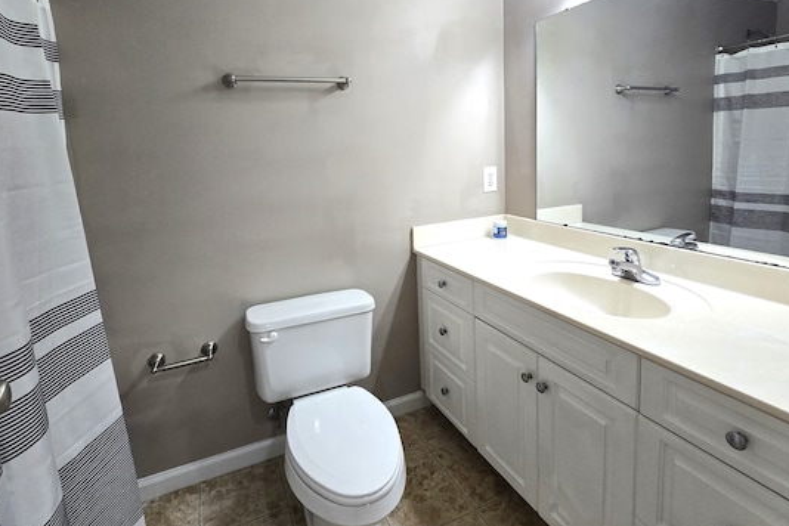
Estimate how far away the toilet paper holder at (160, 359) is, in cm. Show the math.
Edges: (147, 364), (217, 349)
Real size ≈ 26.3 cm
Size in pixels = √((217 − 147)² + (364 − 349)²) = 72 px
Focal length ≈ 410 px
Depth = focal length × real size ÷ size in pixels = 410 × 26.3 ÷ 72 = 149.8 cm
